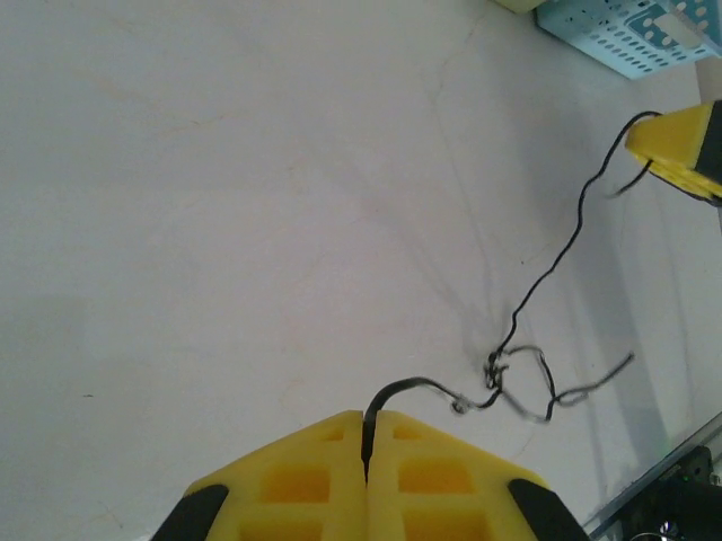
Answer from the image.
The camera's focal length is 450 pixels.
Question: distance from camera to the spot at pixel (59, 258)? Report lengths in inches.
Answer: 6.7 in

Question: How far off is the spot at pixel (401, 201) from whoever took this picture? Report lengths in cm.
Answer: 27.6 cm

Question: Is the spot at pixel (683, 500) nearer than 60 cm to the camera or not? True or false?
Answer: true

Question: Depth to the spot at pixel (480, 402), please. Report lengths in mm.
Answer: 298 mm

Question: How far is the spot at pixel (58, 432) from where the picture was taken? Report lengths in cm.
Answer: 16.4 cm

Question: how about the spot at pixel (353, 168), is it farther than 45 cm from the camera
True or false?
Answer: false

